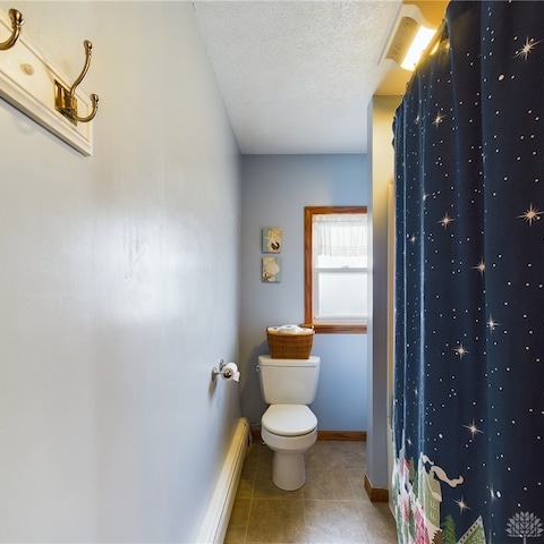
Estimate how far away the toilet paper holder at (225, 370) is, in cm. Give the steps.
Opposite edges: (211, 372), (240, 372)
Physical size ≈ 15.1 cm
Size in the image = 240 - 211 = 29 px
Focal length ≈ 300 px
Distance = focal length × physical size / size in the image = 300 × 15.1 / 29 = 156.2 cm
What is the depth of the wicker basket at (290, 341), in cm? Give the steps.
Opposite edges: (267, 341), (313, 341)
Physical size ≈ 35.9 cm
Size in the image = 313 - 267 = 46 px
Distance = focal length × physical size / size in the image = 300 × 35.9 / 46 = 234.1 cm
